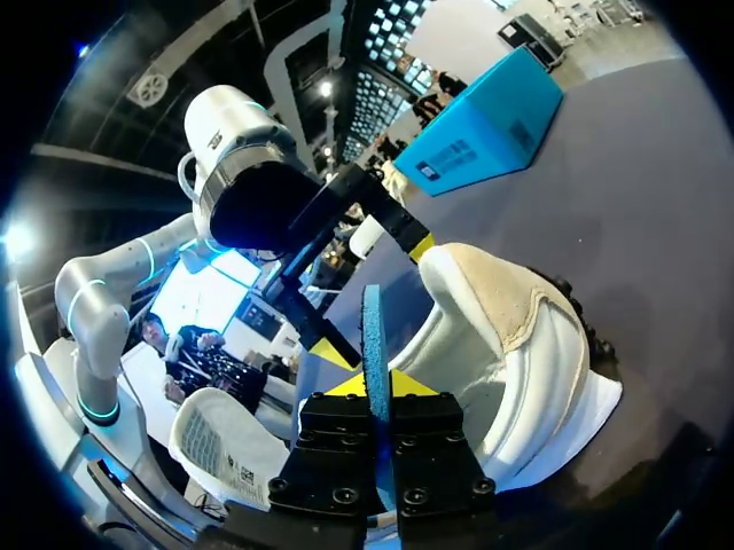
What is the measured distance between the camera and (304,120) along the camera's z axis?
569.4cm

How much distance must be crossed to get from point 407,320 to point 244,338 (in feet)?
15.028

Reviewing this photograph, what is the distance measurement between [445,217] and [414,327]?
0.817 feet

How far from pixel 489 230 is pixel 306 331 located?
0.829 feet

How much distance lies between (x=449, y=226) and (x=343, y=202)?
294mm

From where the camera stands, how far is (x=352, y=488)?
4.7 centimetres

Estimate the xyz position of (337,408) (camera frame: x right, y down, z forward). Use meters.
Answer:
(-0.016, 0.045, 0.077)

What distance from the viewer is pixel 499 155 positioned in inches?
12.11

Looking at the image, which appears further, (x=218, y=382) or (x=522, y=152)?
(x=218, y=382)

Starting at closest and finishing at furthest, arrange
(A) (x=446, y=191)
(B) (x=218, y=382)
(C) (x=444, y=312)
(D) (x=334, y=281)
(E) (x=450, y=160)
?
(C) (x=444, y=312) < (E) (x=450, y=160) < (A) (x=446, y=191) < (B) (x=218, y=382) < (D) (x=334, y=281)

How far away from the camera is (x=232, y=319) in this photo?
1.584 m

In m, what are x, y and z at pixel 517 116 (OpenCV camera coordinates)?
(0.210, -0.260, 0.268)

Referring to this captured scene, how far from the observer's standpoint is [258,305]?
432.1 centimetres

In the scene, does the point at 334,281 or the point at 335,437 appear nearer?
the point at 335,437

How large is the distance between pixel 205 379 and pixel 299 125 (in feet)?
22.787

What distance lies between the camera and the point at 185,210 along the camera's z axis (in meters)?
4.149

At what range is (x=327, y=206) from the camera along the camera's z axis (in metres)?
0.159

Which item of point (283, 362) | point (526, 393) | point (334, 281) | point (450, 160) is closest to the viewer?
point (526, 393)

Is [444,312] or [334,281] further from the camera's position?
[334,281]

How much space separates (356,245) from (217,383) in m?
1.274

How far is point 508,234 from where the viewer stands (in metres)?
0.250

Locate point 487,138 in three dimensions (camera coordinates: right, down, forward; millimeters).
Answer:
(157, -216, 291)

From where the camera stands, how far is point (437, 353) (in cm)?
12.7
